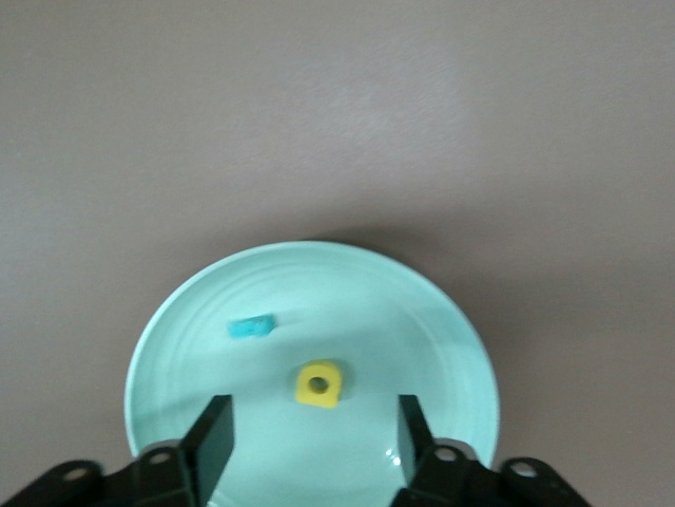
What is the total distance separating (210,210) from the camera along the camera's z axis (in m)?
0.219

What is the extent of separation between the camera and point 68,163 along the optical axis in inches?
8.49

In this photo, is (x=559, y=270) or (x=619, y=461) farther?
(x=619, y=461)

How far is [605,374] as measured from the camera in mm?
231

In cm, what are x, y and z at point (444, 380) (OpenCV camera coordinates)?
(5.6, 6.6, 22.1)

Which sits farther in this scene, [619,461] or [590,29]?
[619,461]

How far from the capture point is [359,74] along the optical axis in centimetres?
20.4

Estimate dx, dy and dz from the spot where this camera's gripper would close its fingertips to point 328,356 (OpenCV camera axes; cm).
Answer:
(0.4, -0.8, 6.1)

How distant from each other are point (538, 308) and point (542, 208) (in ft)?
0.181

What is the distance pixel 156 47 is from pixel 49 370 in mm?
192

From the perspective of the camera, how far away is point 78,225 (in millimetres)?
222

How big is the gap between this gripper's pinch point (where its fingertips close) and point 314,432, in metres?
0.079

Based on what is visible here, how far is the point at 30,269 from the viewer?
8.94 inches

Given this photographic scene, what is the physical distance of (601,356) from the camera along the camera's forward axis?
0.750 ft

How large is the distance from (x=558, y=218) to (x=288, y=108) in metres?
0.153

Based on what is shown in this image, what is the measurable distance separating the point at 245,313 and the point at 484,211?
5.45 inches

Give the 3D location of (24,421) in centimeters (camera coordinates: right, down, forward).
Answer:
(-19.1, 9.9, 24.5)

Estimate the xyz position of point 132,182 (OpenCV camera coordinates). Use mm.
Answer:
(-111, -40, 217)

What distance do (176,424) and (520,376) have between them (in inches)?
7.71

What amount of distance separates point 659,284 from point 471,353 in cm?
11.3

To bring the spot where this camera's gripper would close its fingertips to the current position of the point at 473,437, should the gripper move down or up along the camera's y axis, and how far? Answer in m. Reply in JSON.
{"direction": "down", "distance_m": 0.034}

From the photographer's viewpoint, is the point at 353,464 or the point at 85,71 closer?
the point at 85,71

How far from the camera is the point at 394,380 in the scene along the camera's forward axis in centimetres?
22.6

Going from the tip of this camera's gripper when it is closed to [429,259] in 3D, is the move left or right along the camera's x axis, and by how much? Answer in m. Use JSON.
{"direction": "right", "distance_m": 0.058}

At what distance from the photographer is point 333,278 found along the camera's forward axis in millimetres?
212
